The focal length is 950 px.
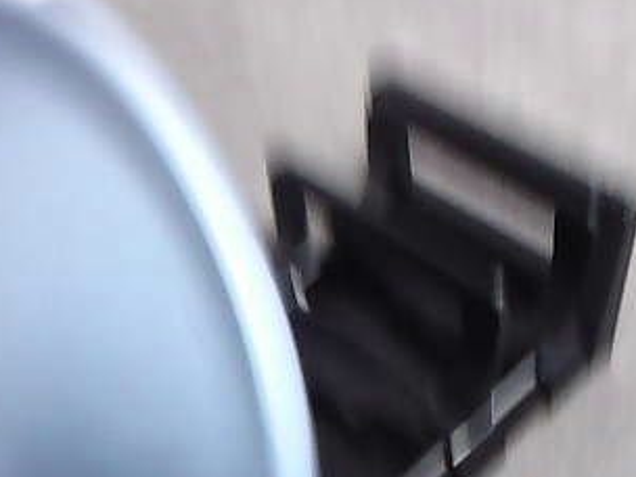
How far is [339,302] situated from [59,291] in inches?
5.66

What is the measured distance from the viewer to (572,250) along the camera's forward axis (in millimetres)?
328

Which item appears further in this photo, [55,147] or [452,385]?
[452,385]

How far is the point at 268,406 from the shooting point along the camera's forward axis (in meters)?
0.195

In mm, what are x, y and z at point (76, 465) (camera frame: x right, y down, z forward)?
(-65, 62, 259)

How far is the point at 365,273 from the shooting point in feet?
1.258

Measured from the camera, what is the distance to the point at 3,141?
0.255 metres

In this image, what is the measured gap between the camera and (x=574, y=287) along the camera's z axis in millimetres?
335

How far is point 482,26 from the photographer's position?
1.841 feet

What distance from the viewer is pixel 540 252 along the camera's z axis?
352mm

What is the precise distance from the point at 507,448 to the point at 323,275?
103 mm

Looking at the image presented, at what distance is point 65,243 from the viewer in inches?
9.85

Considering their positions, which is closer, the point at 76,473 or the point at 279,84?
the point at 76,473

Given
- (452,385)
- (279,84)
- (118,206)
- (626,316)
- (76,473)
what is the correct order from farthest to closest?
(279,84) > (626,316) > (452,385) > (76,473) > (118,206)

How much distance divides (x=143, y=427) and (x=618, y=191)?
6.98 inches

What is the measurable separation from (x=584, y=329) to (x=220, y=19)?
33.5 centimetres

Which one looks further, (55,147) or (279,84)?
(279,84)

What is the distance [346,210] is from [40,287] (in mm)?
115

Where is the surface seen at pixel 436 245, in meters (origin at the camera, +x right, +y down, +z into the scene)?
(0.039, 0.002, 0.314)

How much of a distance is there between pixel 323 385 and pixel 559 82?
9.73 inches

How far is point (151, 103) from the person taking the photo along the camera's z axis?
0.211 meters

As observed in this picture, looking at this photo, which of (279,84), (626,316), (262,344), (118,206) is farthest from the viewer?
(279,84)

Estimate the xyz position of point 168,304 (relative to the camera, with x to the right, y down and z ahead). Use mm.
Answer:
(-36, 16, 231)
